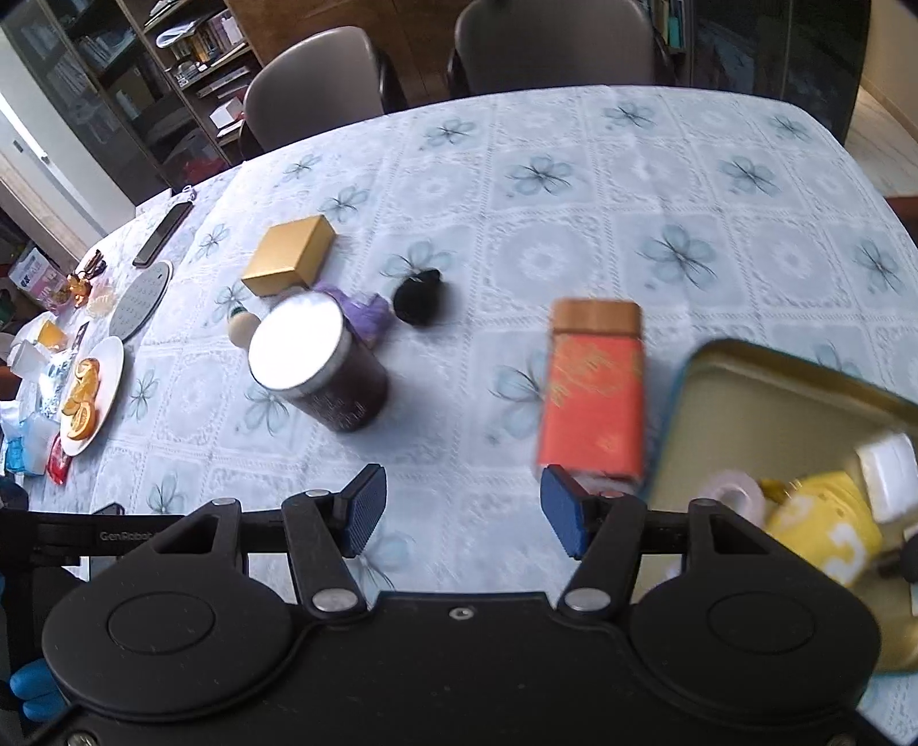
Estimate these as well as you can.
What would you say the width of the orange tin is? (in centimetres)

about 5.9 cm

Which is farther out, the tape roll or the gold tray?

the gold tray

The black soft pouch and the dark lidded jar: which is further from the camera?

the black soft pouch

